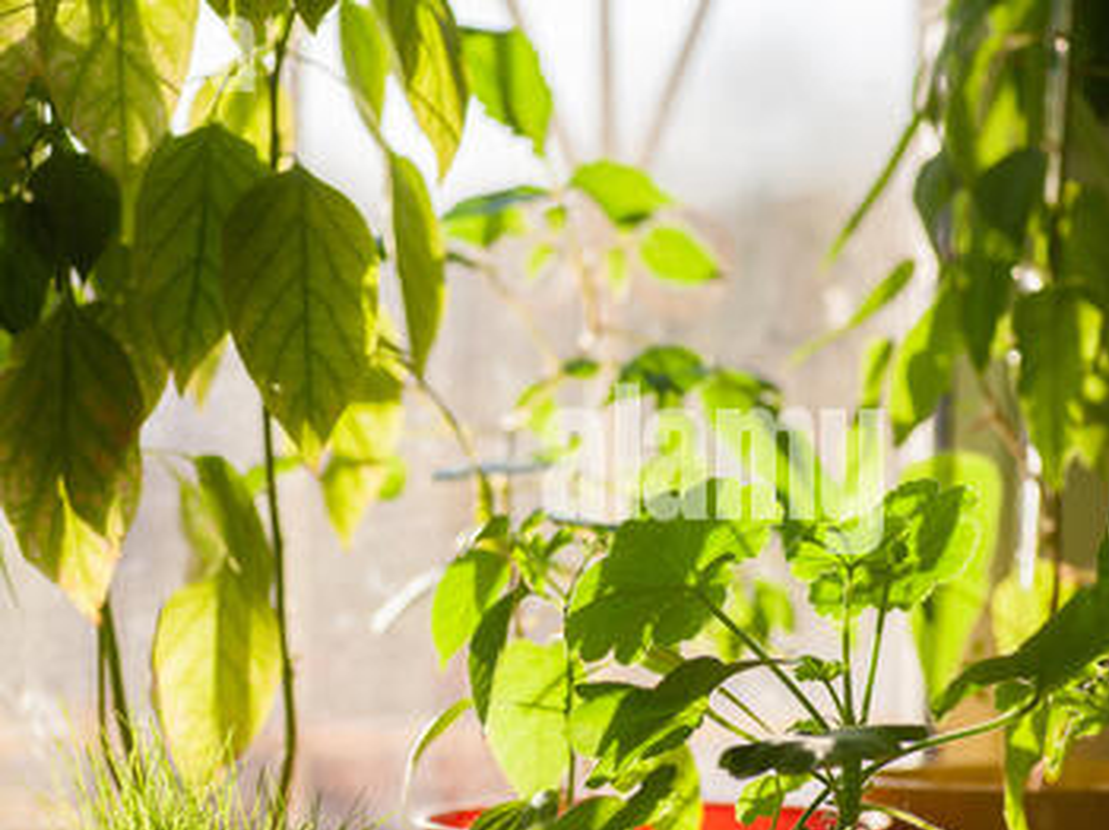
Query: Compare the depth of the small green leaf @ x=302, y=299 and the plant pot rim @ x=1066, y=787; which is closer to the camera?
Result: small green leaf
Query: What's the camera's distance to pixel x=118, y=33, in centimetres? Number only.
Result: 94.9
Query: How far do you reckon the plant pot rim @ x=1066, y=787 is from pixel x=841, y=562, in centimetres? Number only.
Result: 42.5
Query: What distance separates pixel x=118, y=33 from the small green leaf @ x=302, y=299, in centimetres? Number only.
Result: 13.1
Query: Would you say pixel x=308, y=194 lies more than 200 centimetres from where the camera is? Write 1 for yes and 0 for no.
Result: 0
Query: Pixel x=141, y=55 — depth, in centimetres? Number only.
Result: 95.1
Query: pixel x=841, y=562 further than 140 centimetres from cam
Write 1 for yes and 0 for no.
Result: 0
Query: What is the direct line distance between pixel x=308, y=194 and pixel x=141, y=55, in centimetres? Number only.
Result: 9.1
